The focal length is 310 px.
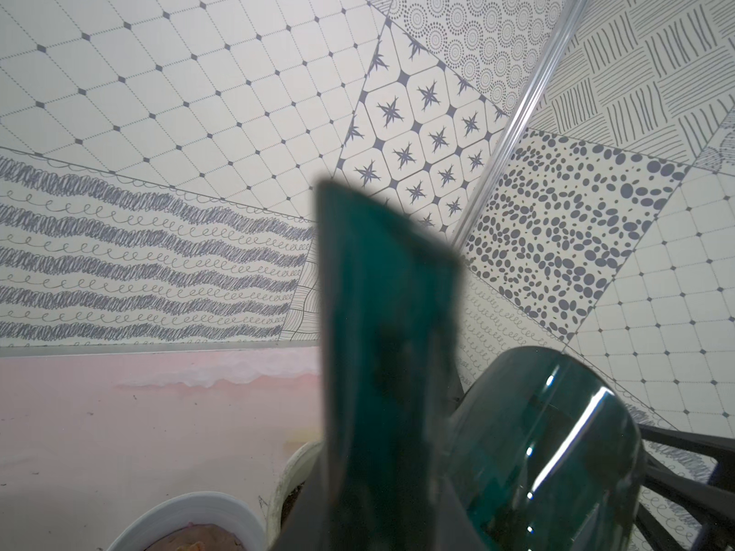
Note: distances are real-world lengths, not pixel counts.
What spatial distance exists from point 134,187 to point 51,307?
21.1 cm

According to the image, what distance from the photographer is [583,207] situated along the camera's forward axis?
1.954 feet

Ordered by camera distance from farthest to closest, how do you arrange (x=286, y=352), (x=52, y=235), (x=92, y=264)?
1. (x=286, y=352)
2. (x=92, y=264)
3. (x=52, y=235)

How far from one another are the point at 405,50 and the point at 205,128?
349mm

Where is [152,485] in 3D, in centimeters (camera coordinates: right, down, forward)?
(-25.7, 23.4, 38.2)

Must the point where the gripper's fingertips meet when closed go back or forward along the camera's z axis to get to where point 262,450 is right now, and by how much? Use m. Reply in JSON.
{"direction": "forward", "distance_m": 0.372}

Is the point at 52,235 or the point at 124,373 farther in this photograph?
the point at 124,373

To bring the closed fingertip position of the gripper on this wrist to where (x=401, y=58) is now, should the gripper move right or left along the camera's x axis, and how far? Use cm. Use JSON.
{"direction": "right", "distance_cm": 5.7}

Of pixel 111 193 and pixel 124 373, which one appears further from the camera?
pixel 124 373

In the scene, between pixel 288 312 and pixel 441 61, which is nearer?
pixel 441 61

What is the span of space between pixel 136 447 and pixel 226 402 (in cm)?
12.5

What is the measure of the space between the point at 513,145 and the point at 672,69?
28.1 cm

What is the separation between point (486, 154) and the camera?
29.00 inches

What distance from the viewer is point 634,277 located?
0.52 meters

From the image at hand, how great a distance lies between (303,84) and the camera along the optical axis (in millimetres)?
475

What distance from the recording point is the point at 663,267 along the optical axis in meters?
0.49

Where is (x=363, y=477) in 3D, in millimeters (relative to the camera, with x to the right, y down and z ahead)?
(-1, 45, 75)

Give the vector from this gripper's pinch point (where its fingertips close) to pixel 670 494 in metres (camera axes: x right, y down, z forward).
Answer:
(0.183, 0.077, 0.090)

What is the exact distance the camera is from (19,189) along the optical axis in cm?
38.7

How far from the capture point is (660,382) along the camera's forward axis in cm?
48.6

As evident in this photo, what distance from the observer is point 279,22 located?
424 millimetres

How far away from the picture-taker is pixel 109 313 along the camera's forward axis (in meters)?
0.51

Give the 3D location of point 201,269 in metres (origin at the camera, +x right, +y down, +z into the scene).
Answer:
(-0.285, -0.011, 0.542)

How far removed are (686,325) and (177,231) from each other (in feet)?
2.65

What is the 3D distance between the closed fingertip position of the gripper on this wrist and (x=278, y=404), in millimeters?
506

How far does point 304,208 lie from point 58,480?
455 millimetres

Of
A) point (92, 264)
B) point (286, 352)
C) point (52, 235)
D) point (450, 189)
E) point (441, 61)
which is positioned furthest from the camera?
point (450, 189)
